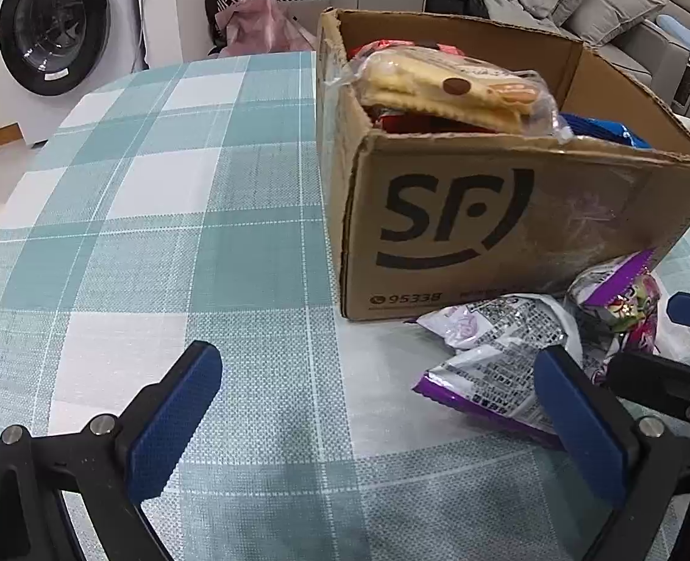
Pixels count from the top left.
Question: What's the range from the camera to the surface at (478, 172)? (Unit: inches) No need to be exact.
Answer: Around 4 inches

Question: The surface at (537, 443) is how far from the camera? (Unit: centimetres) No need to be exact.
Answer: Around 15 centimetres

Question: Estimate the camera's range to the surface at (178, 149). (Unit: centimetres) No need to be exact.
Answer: Around 27 centimetres

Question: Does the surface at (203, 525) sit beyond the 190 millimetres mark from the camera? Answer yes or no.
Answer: No

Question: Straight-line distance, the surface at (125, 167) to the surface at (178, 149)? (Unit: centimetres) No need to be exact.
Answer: Around 5 centimetres

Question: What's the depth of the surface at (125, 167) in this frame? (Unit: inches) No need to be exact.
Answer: Around 10 inches

